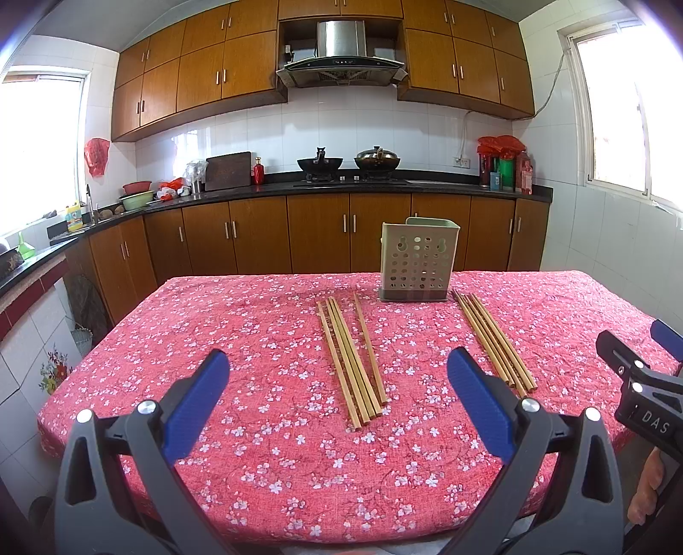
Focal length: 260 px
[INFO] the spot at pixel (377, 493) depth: 6.4 in.
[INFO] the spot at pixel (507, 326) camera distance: 14.8 in.
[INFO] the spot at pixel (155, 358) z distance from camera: 12.1 in.
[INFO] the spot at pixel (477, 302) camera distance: 17.7 in.
